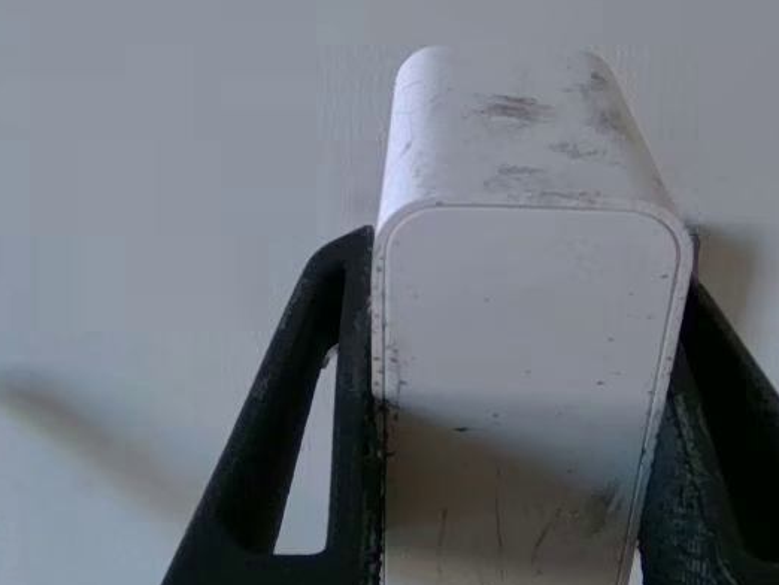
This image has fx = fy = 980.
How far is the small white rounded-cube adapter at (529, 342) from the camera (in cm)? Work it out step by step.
True size: about 3.0 cm
Opposite edges: (373, 339), (676, 346)
Size in the image = sqrt((676 - 373)^2 + (346 - 339)^2) = 303 px
Distance = focal length * true size / size in the image = 980 * 3.0 / 303 = 9.7 cm
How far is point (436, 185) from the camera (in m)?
0.093
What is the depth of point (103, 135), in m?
0.254
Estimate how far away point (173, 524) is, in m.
0.300
